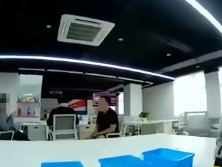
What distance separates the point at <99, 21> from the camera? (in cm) ~231.1 centimetres
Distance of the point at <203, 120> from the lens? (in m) ~2.052 metres
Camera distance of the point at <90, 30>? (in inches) ~101.0 inches
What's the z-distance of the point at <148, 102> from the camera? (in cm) ~525.1 centimetres
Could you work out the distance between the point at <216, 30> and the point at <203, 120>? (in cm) ~200.9 centimetres
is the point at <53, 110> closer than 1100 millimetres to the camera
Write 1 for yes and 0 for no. 0
